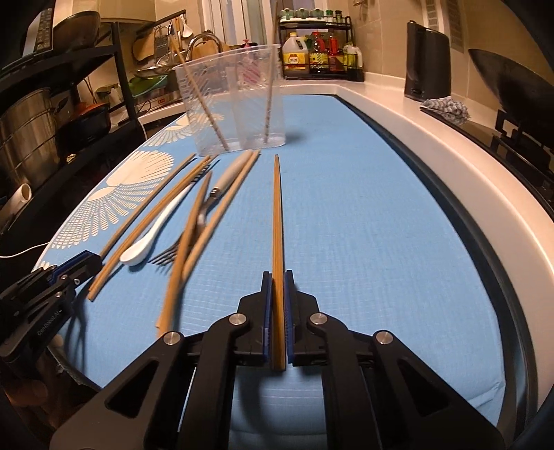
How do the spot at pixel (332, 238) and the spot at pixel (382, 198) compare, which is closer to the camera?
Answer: The spot at pixel (332, 238).
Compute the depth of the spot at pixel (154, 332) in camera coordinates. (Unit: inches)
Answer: About 4.1 inches.
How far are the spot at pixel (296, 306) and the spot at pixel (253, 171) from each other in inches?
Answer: About 7.3 inches.
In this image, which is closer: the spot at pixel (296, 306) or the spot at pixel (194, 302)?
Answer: The spot at pixel (296, 306).
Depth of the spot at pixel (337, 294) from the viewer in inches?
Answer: About 4.7 inches.
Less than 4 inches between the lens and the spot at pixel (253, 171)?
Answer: No.
